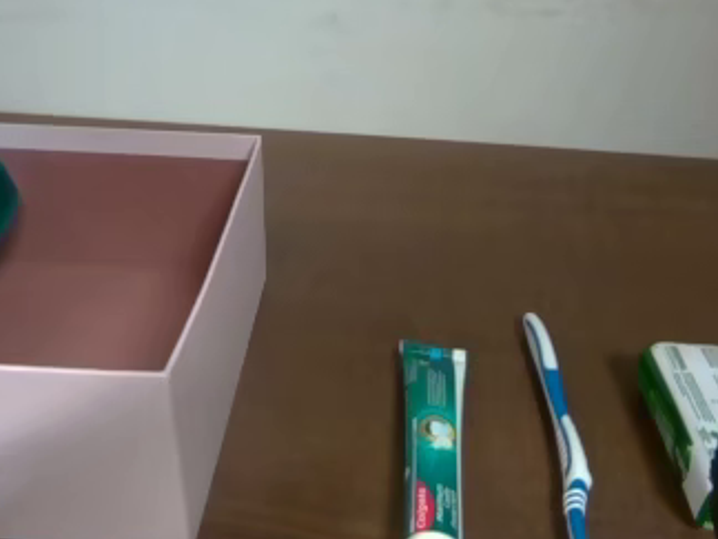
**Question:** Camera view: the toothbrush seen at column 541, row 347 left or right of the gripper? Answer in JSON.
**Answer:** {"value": "right"}

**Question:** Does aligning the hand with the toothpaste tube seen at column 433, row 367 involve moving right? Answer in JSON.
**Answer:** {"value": true}

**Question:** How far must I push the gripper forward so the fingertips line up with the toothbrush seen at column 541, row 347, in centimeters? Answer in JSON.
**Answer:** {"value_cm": 23.6}

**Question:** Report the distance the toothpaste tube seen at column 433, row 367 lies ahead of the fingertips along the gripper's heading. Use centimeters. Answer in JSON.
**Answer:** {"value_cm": 21.5}

